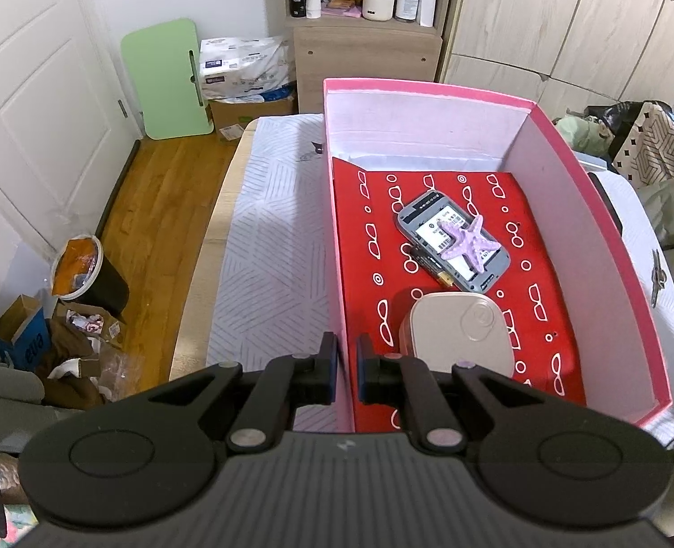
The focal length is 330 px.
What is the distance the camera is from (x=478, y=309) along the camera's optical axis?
22.0 centimetres

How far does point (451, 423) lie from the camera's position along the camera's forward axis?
0.063 m

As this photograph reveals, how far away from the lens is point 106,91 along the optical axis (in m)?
1.048

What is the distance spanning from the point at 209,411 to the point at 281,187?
28.8cm

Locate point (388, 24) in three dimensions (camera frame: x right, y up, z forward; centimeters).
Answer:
(15.4, 77.6, 82.8)

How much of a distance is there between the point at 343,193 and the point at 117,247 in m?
1.249

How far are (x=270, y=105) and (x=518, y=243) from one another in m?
1.188

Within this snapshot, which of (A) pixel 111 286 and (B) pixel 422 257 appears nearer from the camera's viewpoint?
(B) pixel 422 257

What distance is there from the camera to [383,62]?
0.915 meters

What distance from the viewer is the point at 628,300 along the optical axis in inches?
6.71

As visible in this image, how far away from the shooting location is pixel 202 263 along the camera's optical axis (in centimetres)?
28.7

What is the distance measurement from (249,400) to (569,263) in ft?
0.905

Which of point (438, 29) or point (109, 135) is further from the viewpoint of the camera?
point (109, 135)

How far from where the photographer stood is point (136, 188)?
1307 millimetres

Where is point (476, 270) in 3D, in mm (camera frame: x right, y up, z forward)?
(113, 2, 256)

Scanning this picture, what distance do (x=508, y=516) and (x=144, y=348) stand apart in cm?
116.8

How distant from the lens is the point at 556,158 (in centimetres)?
24.1

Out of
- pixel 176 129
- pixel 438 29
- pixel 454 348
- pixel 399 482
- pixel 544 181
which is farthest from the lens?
pixel 176 129

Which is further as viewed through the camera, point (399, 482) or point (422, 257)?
point (422, 257)

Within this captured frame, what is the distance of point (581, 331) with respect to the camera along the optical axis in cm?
22.0

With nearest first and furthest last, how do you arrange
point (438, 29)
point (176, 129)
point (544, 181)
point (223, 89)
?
point (544, 181), point (438, 29), point (223, 89), point (176, 129)

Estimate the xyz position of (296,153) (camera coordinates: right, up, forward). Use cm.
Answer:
(-4.5, 13.3, 35.4)

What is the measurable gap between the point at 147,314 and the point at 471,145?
1110 mm
